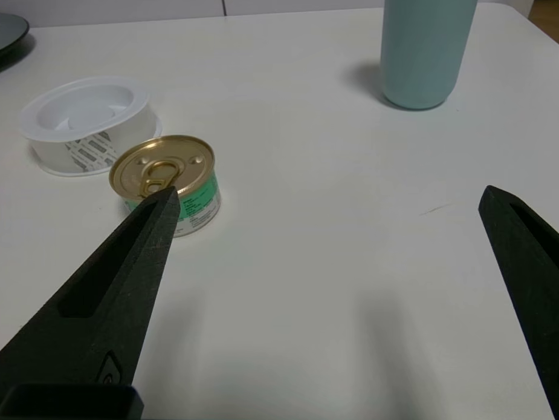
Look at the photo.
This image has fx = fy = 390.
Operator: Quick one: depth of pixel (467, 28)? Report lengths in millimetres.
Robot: 316 millimetres
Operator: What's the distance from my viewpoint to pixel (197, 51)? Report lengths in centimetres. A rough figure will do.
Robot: 51 centimetres
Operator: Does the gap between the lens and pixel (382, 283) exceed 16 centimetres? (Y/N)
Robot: Y
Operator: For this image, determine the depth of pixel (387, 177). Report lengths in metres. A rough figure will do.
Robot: 0.30 metres
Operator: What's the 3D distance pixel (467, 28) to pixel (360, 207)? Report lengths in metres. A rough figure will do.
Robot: 0.18 metres
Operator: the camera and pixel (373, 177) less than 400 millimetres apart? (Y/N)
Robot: Y
